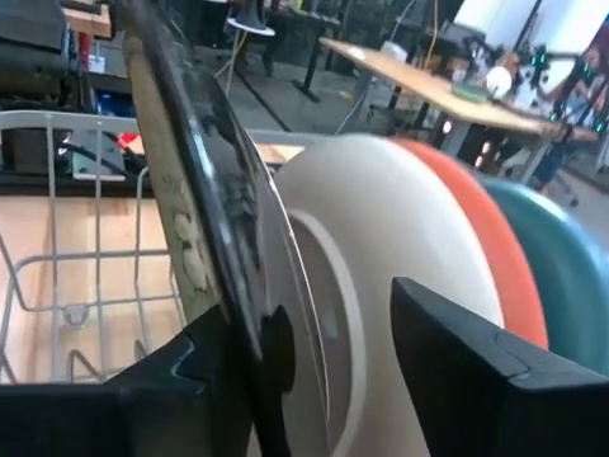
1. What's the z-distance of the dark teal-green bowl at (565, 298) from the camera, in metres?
Roughly 0.197m from the viewpoint.
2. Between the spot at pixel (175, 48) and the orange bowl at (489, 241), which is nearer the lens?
The nearer one is the spot at pixel (175, 48).
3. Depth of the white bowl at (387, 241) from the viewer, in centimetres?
I'd say 15.4cm.
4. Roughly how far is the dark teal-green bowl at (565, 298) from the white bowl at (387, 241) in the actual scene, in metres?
roughly 0.108m
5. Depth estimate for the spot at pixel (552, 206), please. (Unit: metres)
Roughly 0.245m.
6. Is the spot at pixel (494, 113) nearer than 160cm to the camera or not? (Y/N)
N
